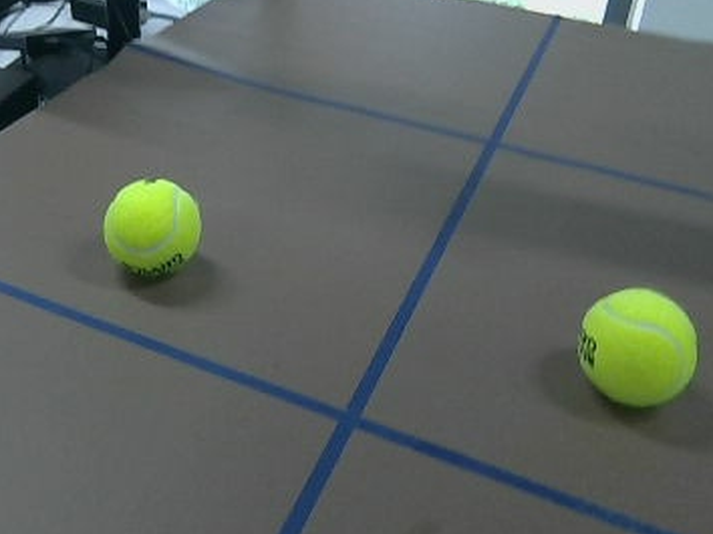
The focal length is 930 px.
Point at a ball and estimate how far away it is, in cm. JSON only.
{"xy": [637, 343], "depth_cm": 58.7}
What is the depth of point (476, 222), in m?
0.841
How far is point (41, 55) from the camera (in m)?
1.151
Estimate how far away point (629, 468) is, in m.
0.575
